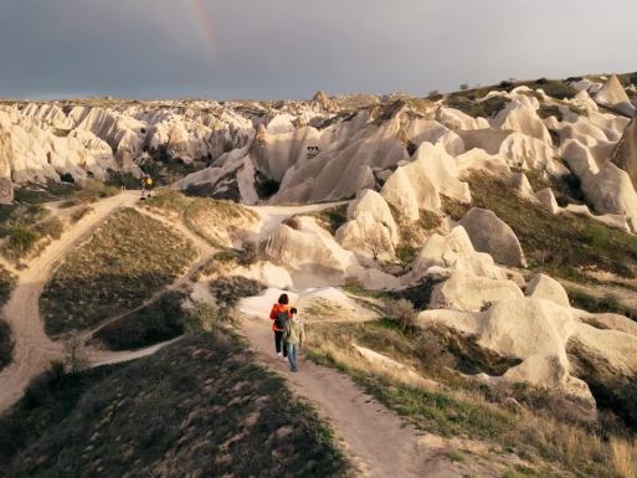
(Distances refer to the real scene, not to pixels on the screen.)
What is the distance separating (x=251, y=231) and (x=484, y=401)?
29804mm

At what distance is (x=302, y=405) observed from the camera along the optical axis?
11.9m

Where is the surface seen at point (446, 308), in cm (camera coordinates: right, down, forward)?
(690, 376, 2724)

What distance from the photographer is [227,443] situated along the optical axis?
1136 centimetres

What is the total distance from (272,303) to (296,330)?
31.9 ft

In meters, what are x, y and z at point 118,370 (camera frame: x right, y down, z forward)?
(-9.22, 6.07, 22.52)

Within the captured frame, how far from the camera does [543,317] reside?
79.3ft

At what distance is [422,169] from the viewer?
165ft

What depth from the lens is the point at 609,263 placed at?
147ft

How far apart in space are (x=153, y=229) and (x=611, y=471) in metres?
34.7

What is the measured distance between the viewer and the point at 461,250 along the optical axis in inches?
1500

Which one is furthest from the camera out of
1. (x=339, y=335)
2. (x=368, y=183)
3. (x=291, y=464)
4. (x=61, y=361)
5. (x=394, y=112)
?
(x=394, y=112)

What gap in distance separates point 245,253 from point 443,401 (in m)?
25.5

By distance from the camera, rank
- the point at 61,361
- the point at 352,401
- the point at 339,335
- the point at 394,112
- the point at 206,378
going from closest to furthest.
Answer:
the point at 352,401
the point at 206,378
the point at 339,335
the point at 61,361
the point at 394,112

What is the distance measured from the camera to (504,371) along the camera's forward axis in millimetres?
22579

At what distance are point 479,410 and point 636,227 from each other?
4893 cm

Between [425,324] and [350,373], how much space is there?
36.8 ft

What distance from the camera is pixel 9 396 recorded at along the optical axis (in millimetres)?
23619

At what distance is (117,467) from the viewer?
43.0 feet

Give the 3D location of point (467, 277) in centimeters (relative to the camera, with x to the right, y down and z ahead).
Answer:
(857, 222, 2910)

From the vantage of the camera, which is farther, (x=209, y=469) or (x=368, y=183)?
(x=368, y=183)

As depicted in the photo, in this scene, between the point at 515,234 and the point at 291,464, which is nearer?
the point at 291,464

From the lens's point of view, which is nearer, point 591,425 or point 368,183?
point 591,425
